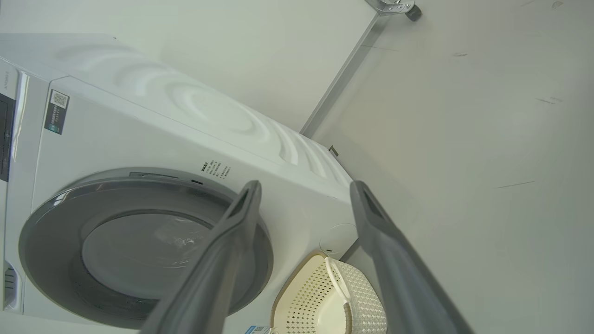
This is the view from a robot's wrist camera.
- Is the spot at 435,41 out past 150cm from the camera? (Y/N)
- N
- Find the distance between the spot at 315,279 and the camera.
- 63cm
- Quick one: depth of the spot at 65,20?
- 70cm
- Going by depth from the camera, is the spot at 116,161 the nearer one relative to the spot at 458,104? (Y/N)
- Y
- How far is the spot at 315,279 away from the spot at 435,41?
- 81cm
